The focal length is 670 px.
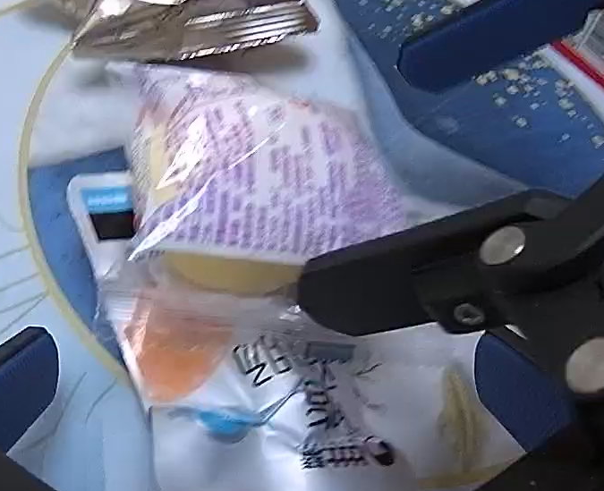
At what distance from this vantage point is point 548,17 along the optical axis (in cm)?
15.5

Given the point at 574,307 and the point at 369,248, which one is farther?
the point at 369,248

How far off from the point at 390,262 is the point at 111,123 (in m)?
0.147

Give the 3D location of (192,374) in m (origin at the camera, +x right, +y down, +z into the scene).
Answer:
(-0.026, 0.032, 0.161)

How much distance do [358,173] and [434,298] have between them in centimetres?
5.7

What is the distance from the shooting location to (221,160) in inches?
5.77

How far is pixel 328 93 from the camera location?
0.257m

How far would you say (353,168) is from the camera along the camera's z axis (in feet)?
0.511

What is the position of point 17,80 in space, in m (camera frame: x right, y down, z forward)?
(-0.106, -0.060, 0.228)

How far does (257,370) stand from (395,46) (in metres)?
0.177

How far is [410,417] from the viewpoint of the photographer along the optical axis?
0.609 ft

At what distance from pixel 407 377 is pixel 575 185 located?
12.0 centimetres

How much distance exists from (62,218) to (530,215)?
151 mm

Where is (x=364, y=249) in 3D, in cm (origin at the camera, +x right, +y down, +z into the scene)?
(1.1, 0.1, 11.5)

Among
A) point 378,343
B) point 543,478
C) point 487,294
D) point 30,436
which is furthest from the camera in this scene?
point 378,343

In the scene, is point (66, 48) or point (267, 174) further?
point (66, 48)

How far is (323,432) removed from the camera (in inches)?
6.21

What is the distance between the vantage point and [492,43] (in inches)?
6.52

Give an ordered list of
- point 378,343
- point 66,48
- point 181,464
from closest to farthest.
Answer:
1. point 181,464
2. point 378,343
3. point 66,48

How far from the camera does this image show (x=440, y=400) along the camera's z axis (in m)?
0.191

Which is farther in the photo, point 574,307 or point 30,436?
point 30,436

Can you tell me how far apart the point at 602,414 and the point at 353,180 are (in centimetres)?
9.5

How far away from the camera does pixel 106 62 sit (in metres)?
0.239
